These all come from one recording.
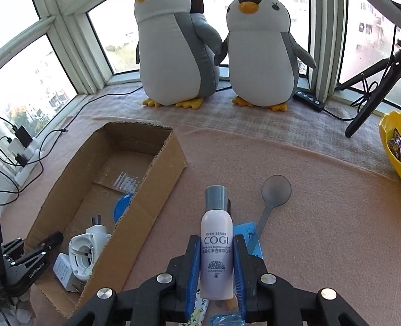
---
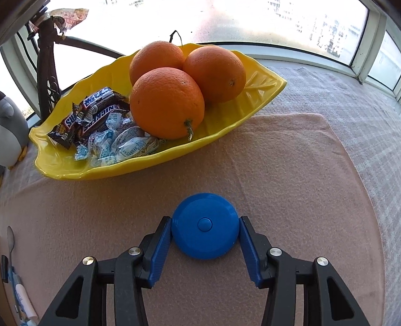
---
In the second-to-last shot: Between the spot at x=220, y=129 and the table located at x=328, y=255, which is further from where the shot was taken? the spot at x=220, y=129
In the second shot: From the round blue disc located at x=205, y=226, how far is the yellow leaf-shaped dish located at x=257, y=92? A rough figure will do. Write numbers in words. one hundred forty-six millimetres
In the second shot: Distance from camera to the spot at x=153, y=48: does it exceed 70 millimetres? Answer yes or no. yes
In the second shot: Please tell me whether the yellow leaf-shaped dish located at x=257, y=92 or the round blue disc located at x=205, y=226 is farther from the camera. the yellow leaf-shaped dish
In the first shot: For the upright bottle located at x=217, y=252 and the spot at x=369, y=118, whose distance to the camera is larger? the spot at x=369, y=118
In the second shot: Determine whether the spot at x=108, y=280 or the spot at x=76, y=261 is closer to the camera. the spot at x=108, y=280
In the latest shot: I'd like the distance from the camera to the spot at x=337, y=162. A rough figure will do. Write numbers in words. one hundred forty-five millimetres
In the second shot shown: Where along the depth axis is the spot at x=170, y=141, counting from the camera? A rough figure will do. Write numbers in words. one hundred forty-eight millimetres
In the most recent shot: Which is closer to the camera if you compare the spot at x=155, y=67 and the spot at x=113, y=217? the spot at x=113, y=217
